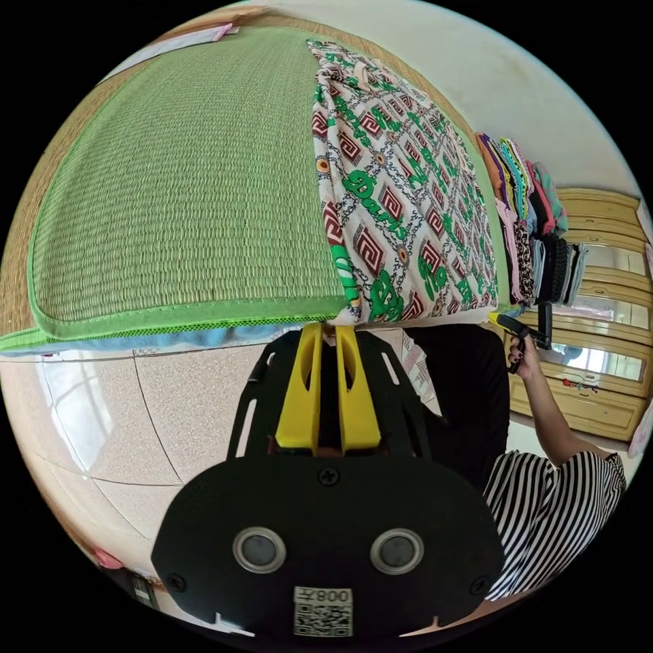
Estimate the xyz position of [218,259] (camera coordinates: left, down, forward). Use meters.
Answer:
(0.092, -0.061, 0.138)

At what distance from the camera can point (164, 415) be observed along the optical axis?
660 mm

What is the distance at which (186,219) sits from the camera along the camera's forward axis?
11.8 centimetres

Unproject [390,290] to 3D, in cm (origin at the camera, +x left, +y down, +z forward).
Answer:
(-6.7, -4.7, 20.4)

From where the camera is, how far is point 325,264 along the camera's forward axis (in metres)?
0.186

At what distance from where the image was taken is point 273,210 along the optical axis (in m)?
0.155

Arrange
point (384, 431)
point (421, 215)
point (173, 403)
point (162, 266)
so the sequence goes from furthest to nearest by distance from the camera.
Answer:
1. point (173, 403)
2. point (421, 215)
3. point (162, 266)
4. point (384, 431)

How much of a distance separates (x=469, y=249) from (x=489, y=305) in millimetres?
159

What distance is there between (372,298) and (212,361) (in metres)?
0.808

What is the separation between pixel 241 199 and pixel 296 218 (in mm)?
57

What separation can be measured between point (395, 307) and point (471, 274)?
26.2cm

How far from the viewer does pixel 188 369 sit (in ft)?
2.310

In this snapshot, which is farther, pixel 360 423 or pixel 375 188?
pixel 375 188

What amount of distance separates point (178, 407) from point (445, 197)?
119.2 centimetres

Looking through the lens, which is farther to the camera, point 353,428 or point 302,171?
point 302,171

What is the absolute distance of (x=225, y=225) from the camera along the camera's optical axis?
13.6 centimetres

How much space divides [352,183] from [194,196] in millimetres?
169

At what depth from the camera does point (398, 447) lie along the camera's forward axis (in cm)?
5.8

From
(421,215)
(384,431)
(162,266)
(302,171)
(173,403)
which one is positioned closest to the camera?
(384,431)

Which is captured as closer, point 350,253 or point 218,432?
point 350,253

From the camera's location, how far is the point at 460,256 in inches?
11.73

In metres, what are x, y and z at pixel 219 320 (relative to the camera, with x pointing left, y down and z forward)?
(0.090, -0.010, 0.142)

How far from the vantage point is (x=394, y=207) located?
0.686 feet
